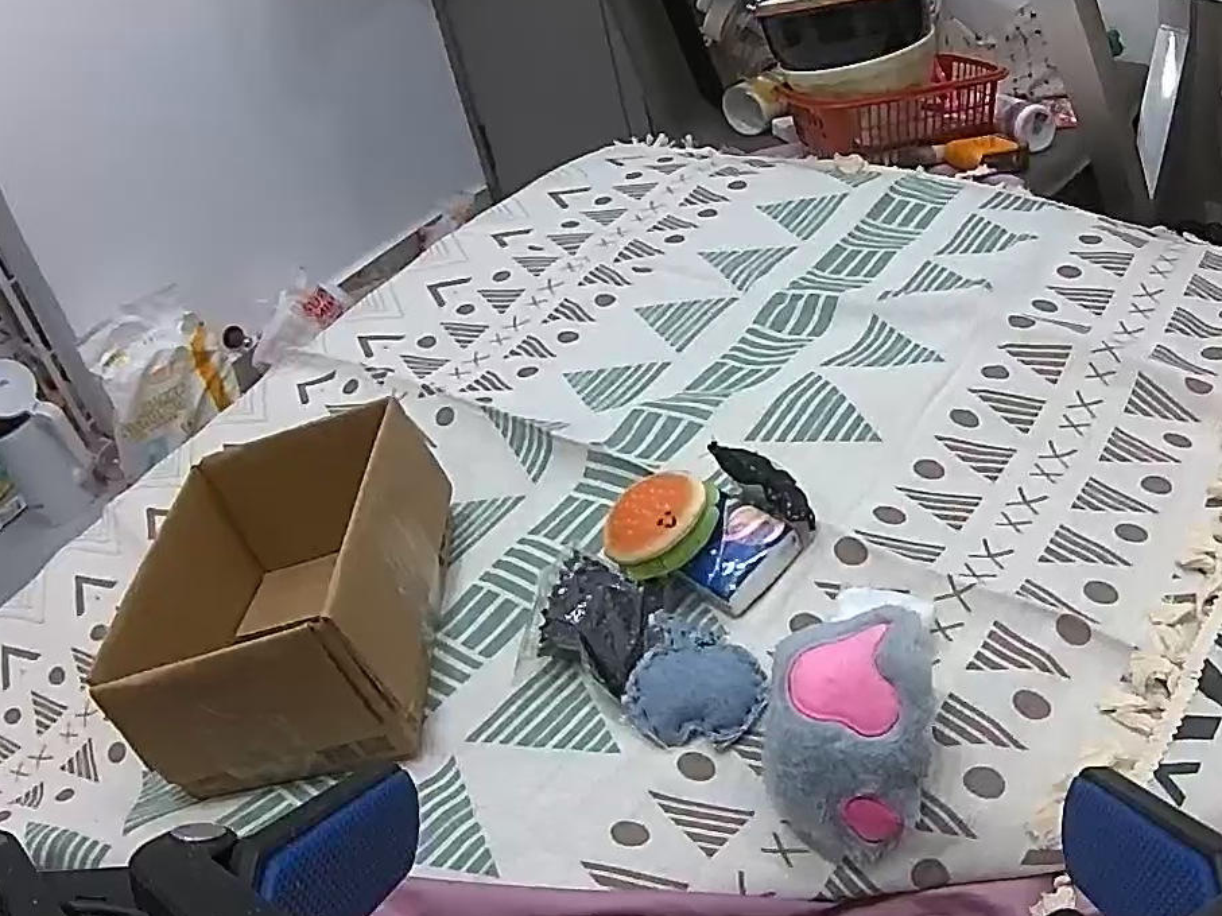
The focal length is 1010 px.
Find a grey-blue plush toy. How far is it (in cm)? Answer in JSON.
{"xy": [845, 732], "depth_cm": 36.6}
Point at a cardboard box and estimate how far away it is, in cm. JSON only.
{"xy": [239, 683], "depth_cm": 41.3}
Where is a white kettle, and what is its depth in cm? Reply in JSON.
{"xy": [45, 458], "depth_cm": 141.0}
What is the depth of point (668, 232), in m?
0.81
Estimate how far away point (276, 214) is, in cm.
159.1
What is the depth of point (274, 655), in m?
0.40
